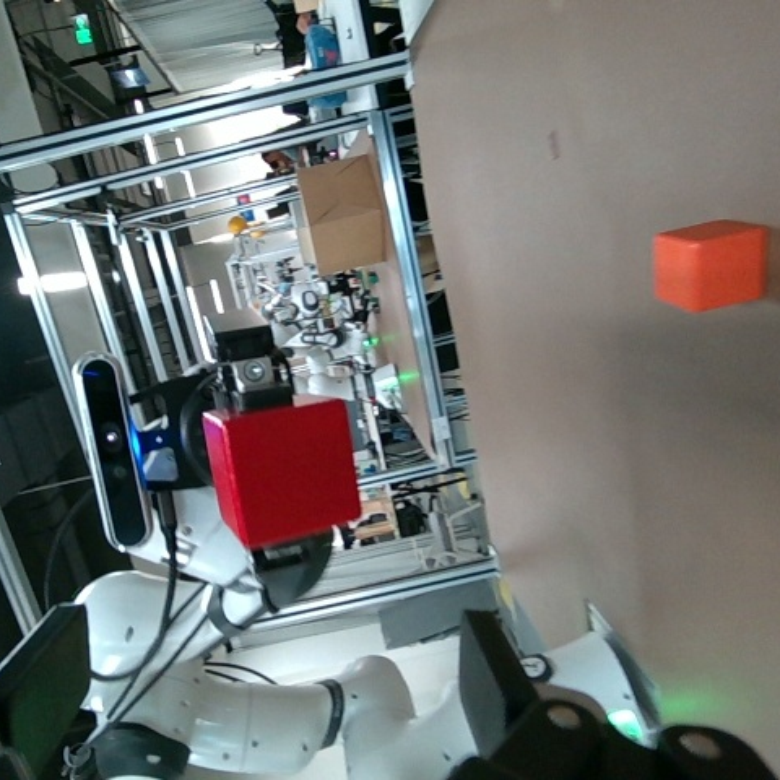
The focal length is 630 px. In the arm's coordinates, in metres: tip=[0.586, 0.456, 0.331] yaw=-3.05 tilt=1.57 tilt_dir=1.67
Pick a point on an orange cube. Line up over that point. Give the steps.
Orange cube: pixel (709, 267)
Spot straight below the gripper: right of the image
Error right in the image ~ -0.044 m
Error up in the image ~ -0.263 m
Image right, in the arm's axes = (cos(yaw), sin(yaw)) = (cos(-3.05), sin(-3.05)) = (-0.996, -0.091)
Image up, in the arm's axes = (-sin(yaw), cos(yaw)) = (0.091, -0.996)
Move = error right * image right + error up * image up = -0.044 * (-0.996, -0.091) + (-0.263) * (0.091, -0.996) = (0.020, 0.266) m
Target = tip + move = (0.586, 0.456) + (0.020, 0.266) = (0.606, 0.722) m
Length of the move = sqrt(0.020**2 + 0.266**2) = 0.267 m
Already lined up (within 0.02 m)? 0.267 >= 0.02, so no
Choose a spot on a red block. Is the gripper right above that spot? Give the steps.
Red block: pixel (281, 459)
Spot straight below the gripper: right of the image
Error right in the image ~ -0.017 m
Error up in the image ~ -0.117 m
Image right, in the arm's axes = (cos(yaw), sin(yaw)) = (cos(-3.05), sin(-3.05)) = (-0.996, -0.091)
Image up, in the arm's axes = (-sin(yaw), cos(yaw)) = (0.091, -0.996)
Move = error right * image right + error up * image up = -0.017 * (-0.996, -0.091) + (-0.117) * (0.091, -0.996) = (0.006, 0.118) m
Target = tip + move = (0.586, 0.456) + (0.006, 0.118) = (0.592, 0.574) m
Length of the move = sqrt(0.006**2 + 0.118**2) = 0.118 m
Lined up (within 0.02 m)? 0.118 >= 0.02, so no
